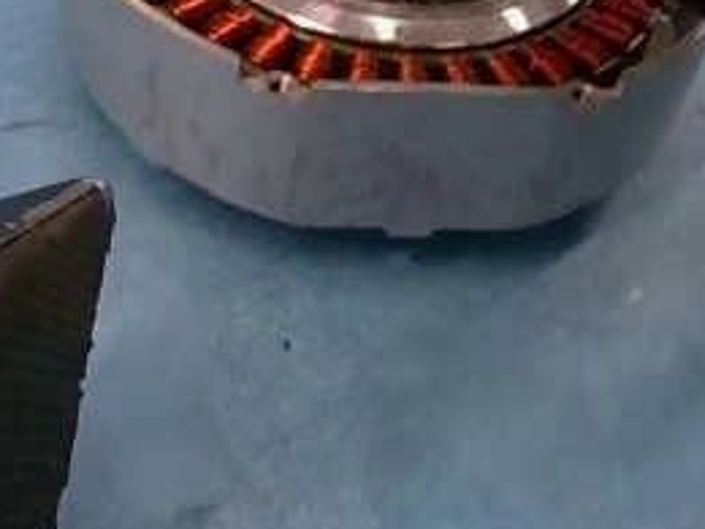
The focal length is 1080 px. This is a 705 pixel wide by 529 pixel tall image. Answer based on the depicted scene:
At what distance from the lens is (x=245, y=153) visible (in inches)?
4.82

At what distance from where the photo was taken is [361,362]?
0.425ft

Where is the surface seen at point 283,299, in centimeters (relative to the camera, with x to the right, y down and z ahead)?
(-0.8, 0.4, 13.4)

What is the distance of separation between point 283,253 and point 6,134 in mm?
42

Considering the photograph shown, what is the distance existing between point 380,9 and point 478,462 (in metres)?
0.054

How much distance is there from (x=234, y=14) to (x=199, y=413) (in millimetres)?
47

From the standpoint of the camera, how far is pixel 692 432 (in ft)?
0.422

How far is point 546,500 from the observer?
0.121m

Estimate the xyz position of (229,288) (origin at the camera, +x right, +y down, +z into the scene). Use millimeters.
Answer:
(-15, 3, 134)

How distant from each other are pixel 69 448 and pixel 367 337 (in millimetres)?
44

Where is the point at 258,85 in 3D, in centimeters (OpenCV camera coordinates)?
(-1.0, -1.9, 11.4)

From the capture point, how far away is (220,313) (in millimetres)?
131

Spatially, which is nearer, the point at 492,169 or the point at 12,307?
the point at 12,307

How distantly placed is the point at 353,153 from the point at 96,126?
0.153 feet

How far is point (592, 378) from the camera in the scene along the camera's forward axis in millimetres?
132

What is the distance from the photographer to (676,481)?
125 millimetres

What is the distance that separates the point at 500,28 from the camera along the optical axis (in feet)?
0.420

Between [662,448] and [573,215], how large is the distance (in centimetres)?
3.6

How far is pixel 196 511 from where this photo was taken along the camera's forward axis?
0.380ft
